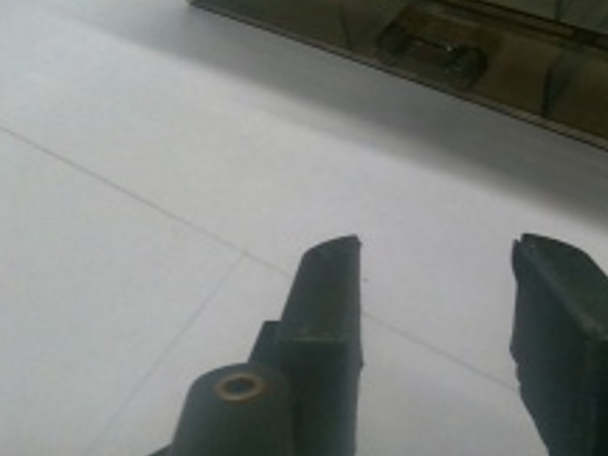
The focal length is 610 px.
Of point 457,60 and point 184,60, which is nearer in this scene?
point 457,60

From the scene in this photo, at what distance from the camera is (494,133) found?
7.18 inches

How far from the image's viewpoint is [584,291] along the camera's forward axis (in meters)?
0.078

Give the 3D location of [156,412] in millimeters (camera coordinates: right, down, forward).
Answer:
(-37, 48, 162)

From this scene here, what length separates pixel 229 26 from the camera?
0.243 meters

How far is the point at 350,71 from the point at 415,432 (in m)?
0.125

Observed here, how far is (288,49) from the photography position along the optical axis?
22.7cm

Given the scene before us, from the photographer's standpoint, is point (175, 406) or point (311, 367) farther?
point (175, 406)

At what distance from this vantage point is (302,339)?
2.88 inches

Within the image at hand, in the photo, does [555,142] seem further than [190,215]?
No

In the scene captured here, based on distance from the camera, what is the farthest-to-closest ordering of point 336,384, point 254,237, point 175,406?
point 254,237, point 175,406, point 336,384

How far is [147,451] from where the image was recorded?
0.156 metres

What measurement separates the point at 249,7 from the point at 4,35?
114mm

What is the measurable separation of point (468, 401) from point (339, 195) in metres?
0.073

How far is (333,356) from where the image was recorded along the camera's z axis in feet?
0.237

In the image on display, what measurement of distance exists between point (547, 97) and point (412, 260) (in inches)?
2.39

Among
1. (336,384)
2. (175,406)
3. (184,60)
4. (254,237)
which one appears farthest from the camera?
(184,60)

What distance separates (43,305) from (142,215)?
0.127 feet

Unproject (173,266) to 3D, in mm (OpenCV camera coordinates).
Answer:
(-38, 11, 186)

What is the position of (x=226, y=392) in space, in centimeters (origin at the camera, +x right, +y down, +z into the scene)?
(-0.9, 1.9, 7.0)

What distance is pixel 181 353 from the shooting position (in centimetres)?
16.9

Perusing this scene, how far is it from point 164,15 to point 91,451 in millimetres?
172

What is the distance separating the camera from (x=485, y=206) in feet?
0.556
